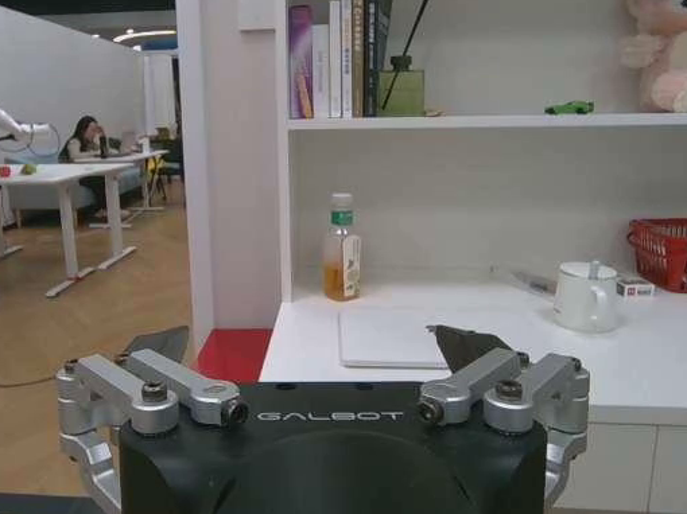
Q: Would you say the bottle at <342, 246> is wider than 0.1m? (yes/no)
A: No
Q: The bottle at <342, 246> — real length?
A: 0.202m
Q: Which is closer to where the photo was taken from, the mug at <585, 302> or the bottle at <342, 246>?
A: The mug
